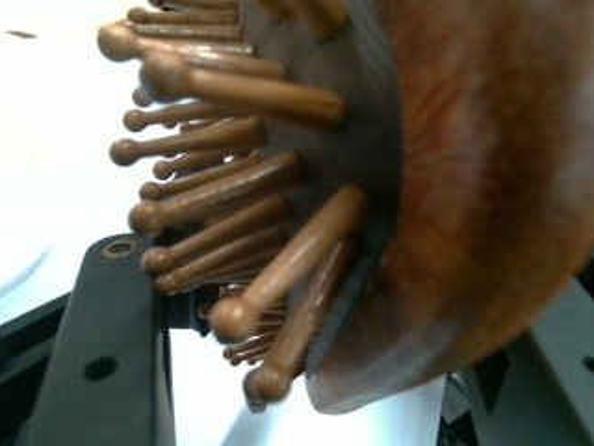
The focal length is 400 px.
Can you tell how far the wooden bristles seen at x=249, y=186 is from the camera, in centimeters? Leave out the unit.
7.0
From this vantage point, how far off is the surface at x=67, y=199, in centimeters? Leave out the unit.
27.5
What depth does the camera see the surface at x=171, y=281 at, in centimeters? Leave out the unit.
7.3
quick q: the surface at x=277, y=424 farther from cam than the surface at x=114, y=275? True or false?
true
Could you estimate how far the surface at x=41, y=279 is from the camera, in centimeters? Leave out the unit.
23.2
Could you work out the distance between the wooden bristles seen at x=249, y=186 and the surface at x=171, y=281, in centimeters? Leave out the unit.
2.3
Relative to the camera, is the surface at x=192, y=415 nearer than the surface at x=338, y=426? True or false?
true
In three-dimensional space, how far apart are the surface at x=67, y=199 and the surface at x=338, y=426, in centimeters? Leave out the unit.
25.0
